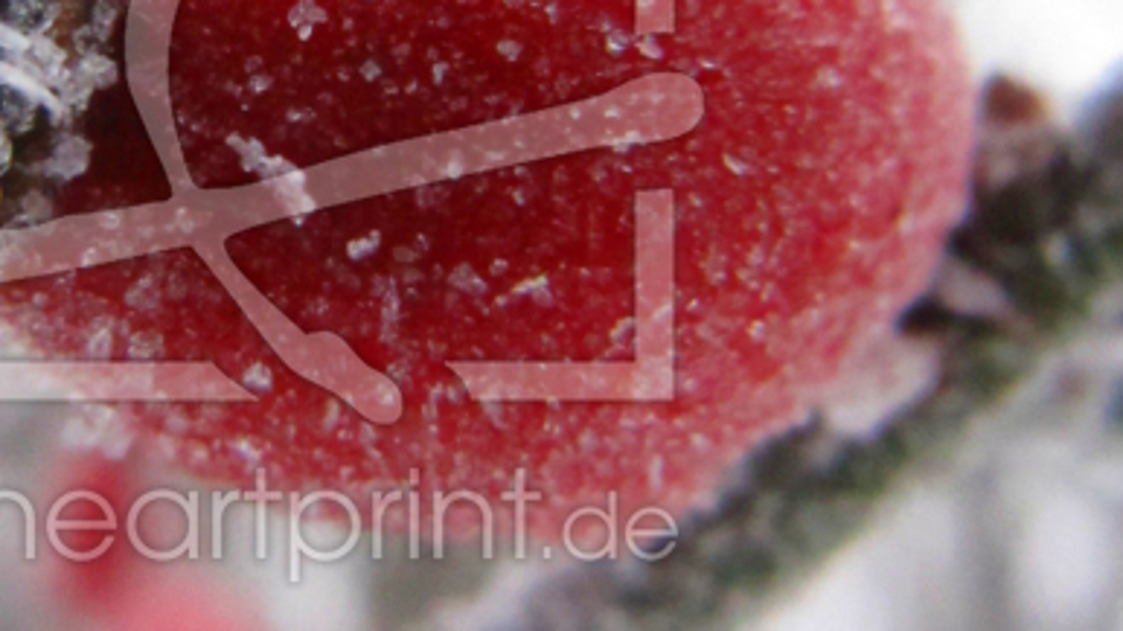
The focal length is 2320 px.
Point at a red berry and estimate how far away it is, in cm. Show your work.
Pixel: (487, 47)
Endpoints: (103, 91), (967, 170)
Apparent span = sqrt((967 - 103)**2 + (170 - 91)**2) = 868 px
Real span ~ 1.3 cm
Distance from the camera = focal length * real span / apparent span = 2320 * 1.3 / 868 = 3.5 cm
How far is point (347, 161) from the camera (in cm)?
3.5
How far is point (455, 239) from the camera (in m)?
0.036
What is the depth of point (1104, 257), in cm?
3.9
